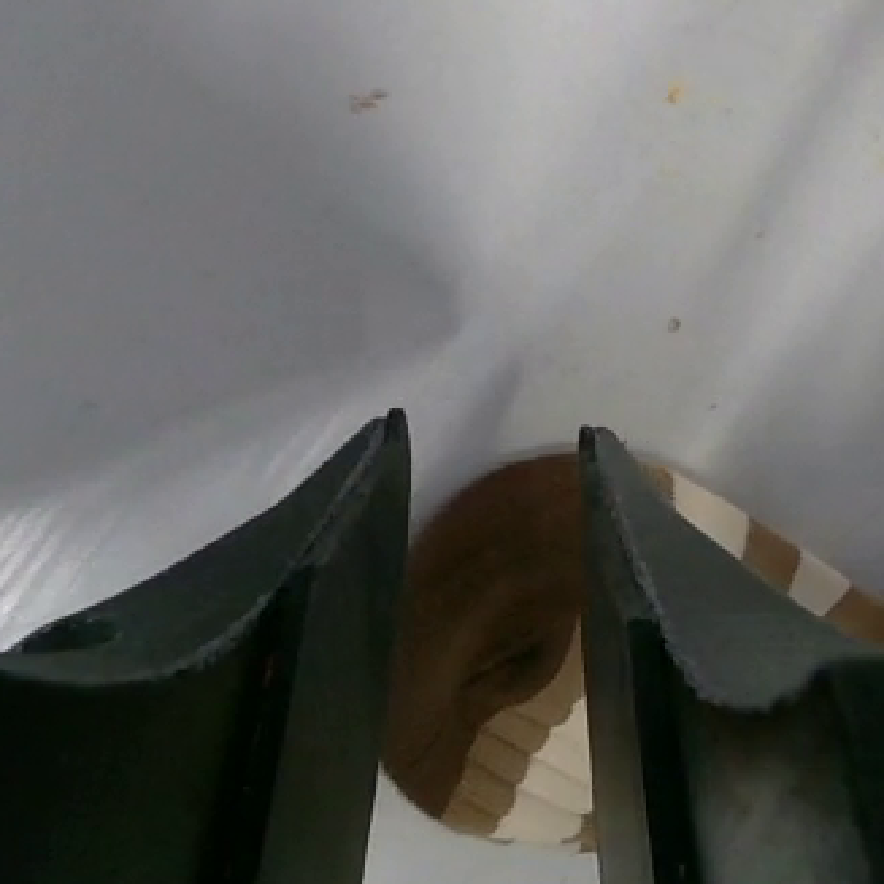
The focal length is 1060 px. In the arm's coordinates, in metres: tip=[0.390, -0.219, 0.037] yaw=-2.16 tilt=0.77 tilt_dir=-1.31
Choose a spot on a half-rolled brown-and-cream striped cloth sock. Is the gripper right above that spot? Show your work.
Half-rolled brown-and-cream striped cloth sock: at (487, 747)
Spot straight below the gripper: (417, 389)
Gap right in the image ≈ 0.009 m
Gap up in the image ≈ -0.070 m
Image right, in the arm's axes = (cos(yaw), sin(yaw)) = (cos(-2.16), sin(-2.16)) = (-0.556, -0.831)
Image up, in the arm's axes = (-sin(yaw), cos(yaw)) = (0.831, -0.556)
Move = gap right × image right + gap up × image up = 0.009 × (-0.556, -0.831) + (-0.070) × (0.831, -0.556) = (-0.063, 0.031) m
Goal = tip + move = (0.390, -0.219) + (-0.063, 0.031) = (0.327, -0.188) m
Length of the move = √((-0.063)² + 0.031²) = 0.070 m
Lined up (within 0.02 m)? 0.070 ≥ 0.02, so no
